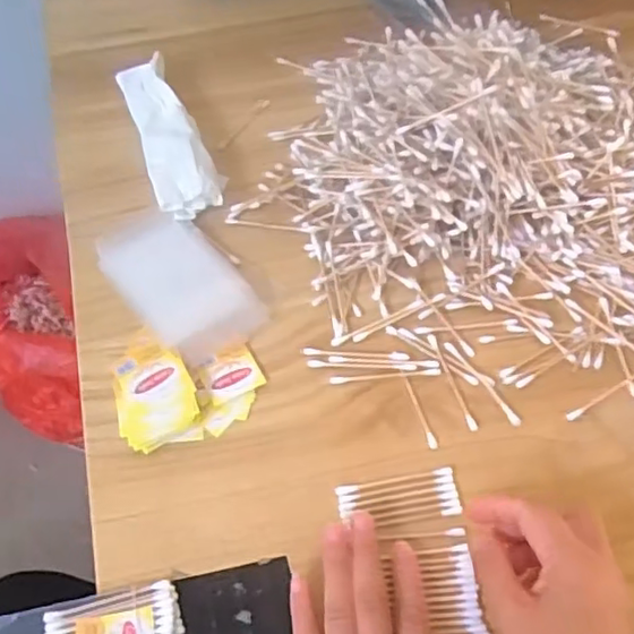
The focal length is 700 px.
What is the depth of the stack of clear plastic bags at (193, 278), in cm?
51.0
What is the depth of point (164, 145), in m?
0.558
